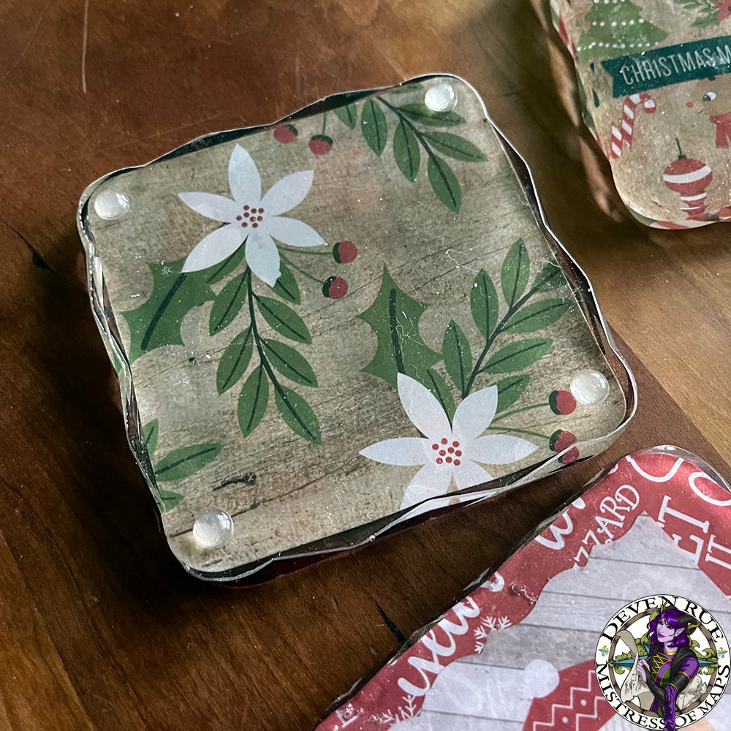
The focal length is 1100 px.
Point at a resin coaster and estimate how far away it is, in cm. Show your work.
Pixel: (342, 326)
Edges: (110, 348), (596, 308)
Apparent size = sqrt((596 - 110)^2 + (348 - 308)^2) = 488 px
Physical size: about 10.0 cm
Distance = focal length * physical size / apparent size = 1100 * 10.0 / 488 = 22.5 cm
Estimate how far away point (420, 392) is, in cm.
22.3
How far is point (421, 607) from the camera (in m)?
0.227
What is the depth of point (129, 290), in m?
0.225
